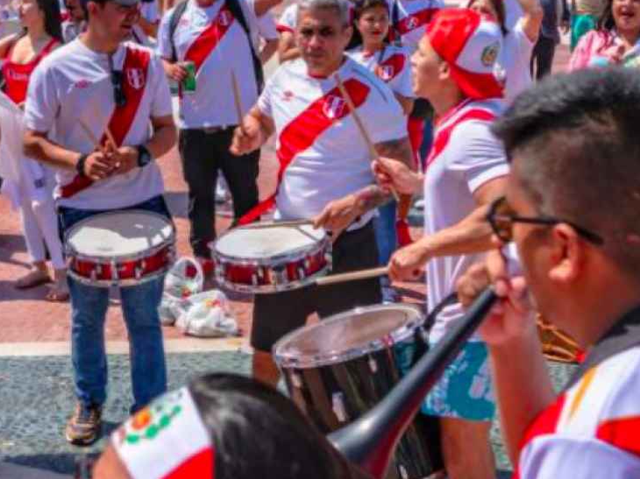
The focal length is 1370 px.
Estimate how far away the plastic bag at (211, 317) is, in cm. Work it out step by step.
Edges: (175, 322), (238, 322)
Real size: about 33.3 cm
Size in pixels = 238 - 175 = 63 px
Depth = focal length * real size / size in pixels = 1370 * 33.3 / 63 = 724.1 cm
